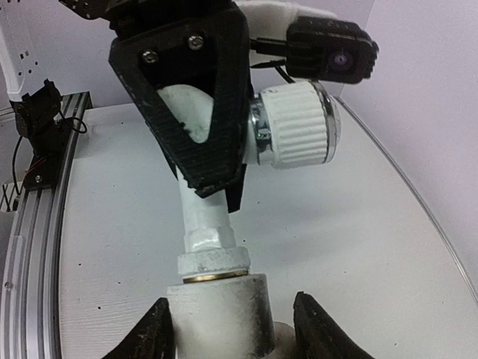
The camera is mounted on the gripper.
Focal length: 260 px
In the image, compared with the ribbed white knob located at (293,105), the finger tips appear lower.
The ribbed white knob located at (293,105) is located 8.4 cm from the end effector's fingertips.
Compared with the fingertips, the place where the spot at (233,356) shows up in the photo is lower.
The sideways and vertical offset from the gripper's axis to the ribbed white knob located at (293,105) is 2.2 cm to the right and 7.1 cm up.
